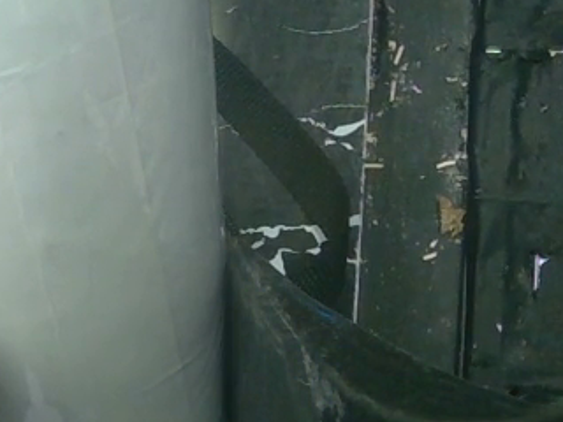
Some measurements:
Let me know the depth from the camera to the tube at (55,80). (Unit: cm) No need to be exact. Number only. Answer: 9
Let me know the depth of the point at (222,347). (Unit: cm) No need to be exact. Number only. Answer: 13
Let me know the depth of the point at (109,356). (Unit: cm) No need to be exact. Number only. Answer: 11
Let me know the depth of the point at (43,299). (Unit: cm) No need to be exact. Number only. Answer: 10
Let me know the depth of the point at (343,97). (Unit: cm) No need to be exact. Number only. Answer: 28
